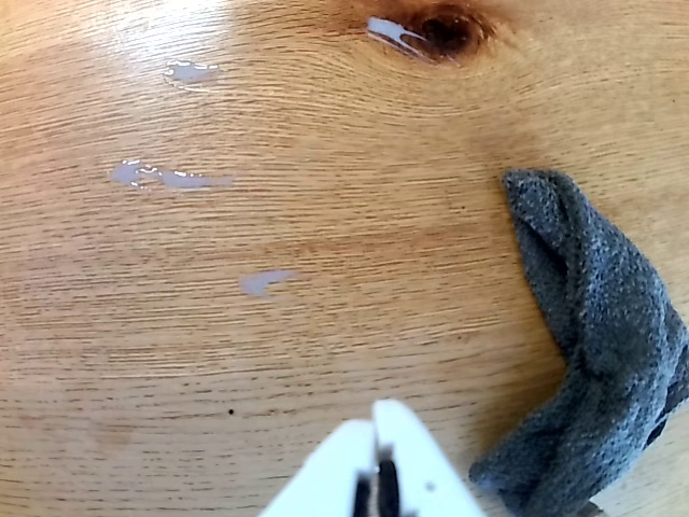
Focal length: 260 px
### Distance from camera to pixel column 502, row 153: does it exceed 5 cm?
yes

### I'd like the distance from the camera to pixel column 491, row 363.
8.4 cm

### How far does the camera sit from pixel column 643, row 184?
9.0 cm

